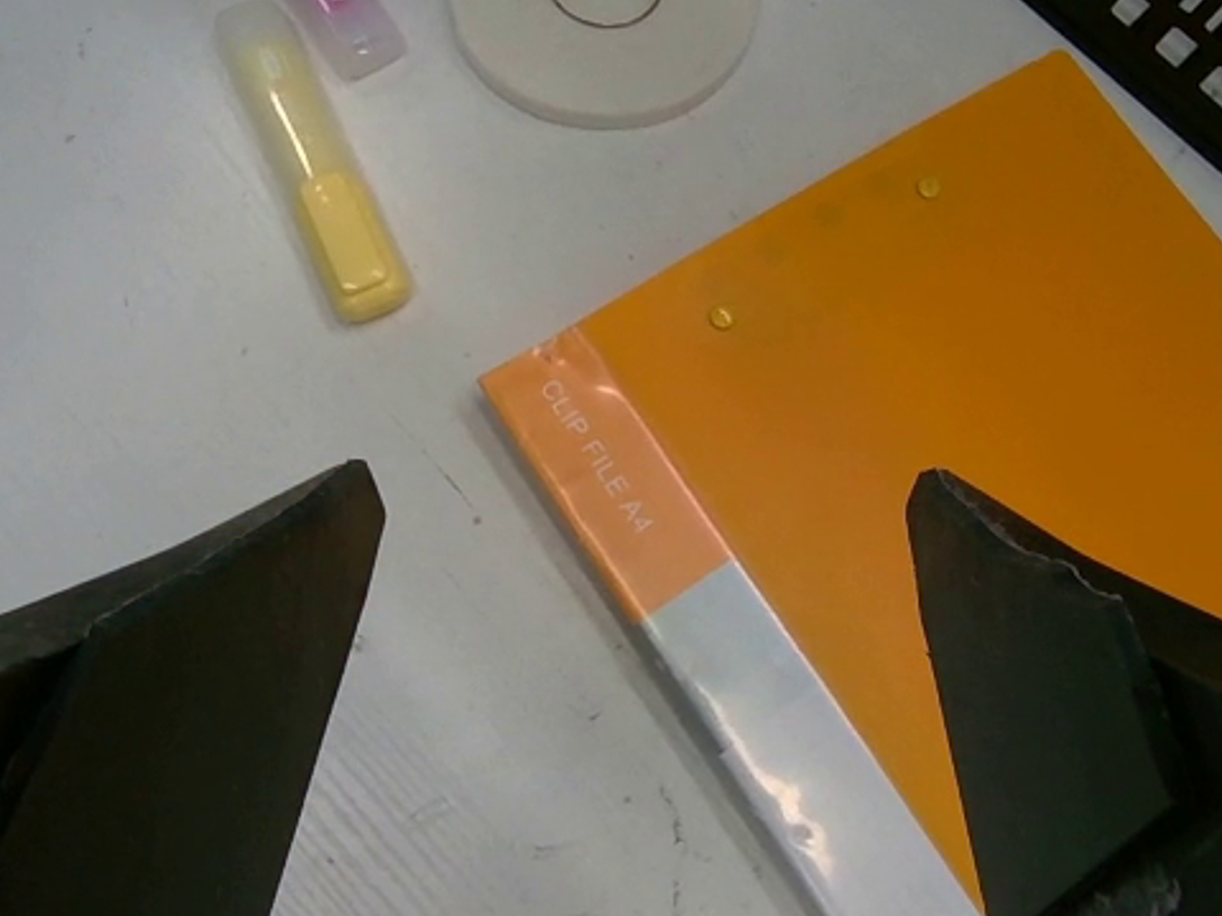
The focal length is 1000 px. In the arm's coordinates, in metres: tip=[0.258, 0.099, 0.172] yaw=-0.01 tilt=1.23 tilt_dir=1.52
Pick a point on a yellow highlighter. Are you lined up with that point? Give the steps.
Yellow highlighter: at (315, 190)
Going straight down, the gripper lands at: (600, 612)
Offset right in the picture ≈ -0.094 m
Offset up in the picture ≈ 0.124 m
Picture right, in the arm's axes = (cos(yaw), sin(yaw)) = (cos(-0.01), sin(-0.01)) = (1.000, -0.010)
Picture up, in the arm's axes = (-sin(yaw), cos(yaw)) = (0.010, 1.000)
Move = offset right * picture right + offset up * picture up = -0.094 * (1.000, -0.010) + 0.124 * (0.010, 1.000) = (-0.093, 0.125) m
New position = tip + move = (0.258, 0.099) + (-0.093, 0.125) = (0.165, 0.224) m
Distance to move = sqrt((-0.093)^2 + 0.125^2) = 0.156 m
Lined up (within 0.02 m)? 0.156 >= 0.02, so no
